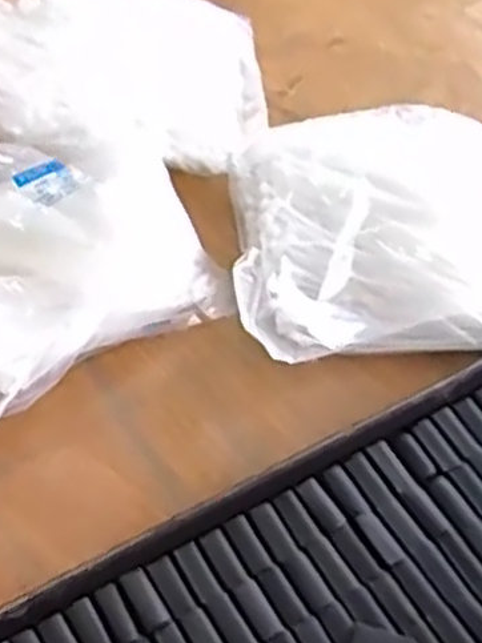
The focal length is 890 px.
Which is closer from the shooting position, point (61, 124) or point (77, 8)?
point (61, 124)

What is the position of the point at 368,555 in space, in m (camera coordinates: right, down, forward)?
(0.065, 0.120, 0.441)

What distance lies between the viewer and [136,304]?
52.4 cm

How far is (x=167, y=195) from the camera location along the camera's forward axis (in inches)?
22.33

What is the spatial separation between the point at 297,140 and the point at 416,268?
12.2cm

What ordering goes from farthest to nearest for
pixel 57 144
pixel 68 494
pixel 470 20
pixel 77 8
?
pixel 470 20, pixel 77 8, pixel 57 144, pixel 68 494

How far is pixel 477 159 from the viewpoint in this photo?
0.581 m

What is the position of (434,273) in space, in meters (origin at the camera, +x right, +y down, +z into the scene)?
(0.115, -0.026, 0.542)

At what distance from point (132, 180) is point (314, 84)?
21.8 centimetres

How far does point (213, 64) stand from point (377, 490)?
0.345 meters

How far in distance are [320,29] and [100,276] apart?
0.336 m

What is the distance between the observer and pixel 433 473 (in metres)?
0.468

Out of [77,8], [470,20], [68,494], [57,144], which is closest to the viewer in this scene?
[68,494]

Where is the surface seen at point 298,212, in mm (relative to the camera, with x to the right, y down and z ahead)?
(36, -65, 567)

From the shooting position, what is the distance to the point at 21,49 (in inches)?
25.29

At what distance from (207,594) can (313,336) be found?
173 millimetres

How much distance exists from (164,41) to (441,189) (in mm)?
234

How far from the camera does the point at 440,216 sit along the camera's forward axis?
0.556 metres

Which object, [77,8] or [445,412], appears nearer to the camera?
[445,412]

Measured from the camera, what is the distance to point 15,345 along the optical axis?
0.488 meters

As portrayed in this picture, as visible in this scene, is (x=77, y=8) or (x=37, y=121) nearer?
(x=37, y=121)

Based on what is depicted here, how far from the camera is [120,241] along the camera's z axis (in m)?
0.525

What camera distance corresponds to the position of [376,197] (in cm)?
56.3
